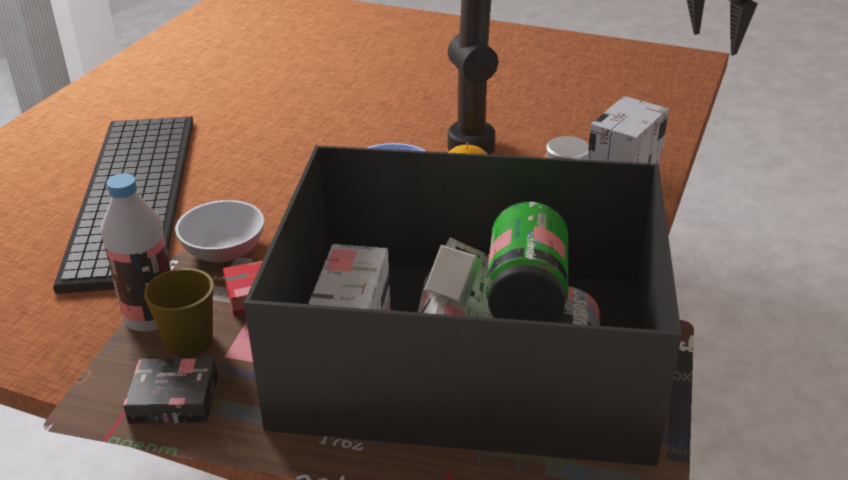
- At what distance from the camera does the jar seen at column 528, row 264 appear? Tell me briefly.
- 0.963 m, roughly.
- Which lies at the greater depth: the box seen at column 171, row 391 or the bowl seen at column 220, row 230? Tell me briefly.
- Looks like the bowl.
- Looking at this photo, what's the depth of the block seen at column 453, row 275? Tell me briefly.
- Depth: 1.008 m.
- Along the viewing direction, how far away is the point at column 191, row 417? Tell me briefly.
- Around 0.996 m.
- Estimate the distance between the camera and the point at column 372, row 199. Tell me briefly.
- Somewhere near 1.164 m.
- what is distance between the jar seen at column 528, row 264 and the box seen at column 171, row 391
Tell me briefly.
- roughly 0.394 m
